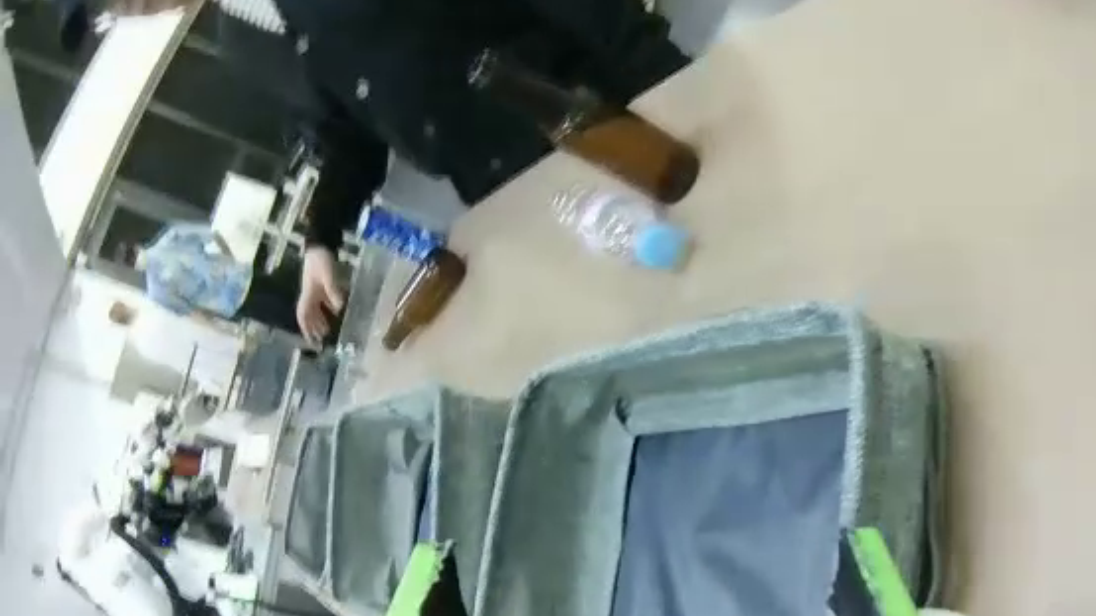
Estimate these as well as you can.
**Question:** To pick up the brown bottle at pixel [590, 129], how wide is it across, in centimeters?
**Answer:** About 4.7 centimeters, judging by the image.

